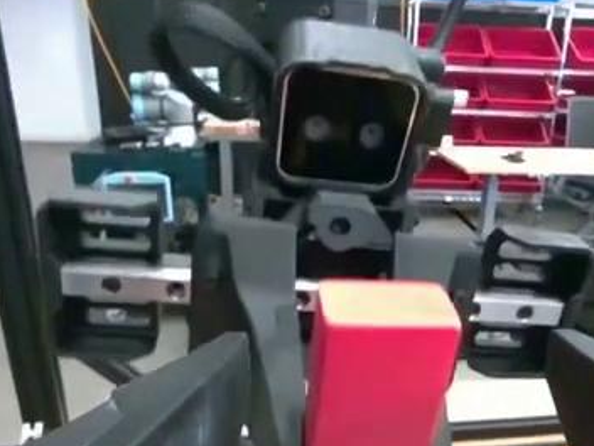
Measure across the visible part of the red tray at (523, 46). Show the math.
Actual span ≈ 57.8 cm
Edge pixels: (489, 45), (559, 49)
Span in pixels = √((559 - 489)² + (49 - 45)²) = 70 px
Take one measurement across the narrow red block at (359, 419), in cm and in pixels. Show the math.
Actual span ≈ 2.4 cm
Edge pixels: (307, 415), (434, 427)
Span in pixels = √((434 - 307)² + (427 - 415)²) = 128 px
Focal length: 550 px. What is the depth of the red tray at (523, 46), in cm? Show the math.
Depth = focal length · actual span / span in pixels = 550 · 57.8 / 70 = 454.1 cm
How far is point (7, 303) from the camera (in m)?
0.514
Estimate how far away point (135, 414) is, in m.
0.069
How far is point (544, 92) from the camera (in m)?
4.415
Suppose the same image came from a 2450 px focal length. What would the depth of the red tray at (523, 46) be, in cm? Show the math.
Depth = focal length · actual span / span in pixels = 2450 · 57.8 / 70 = 2023.0 cm
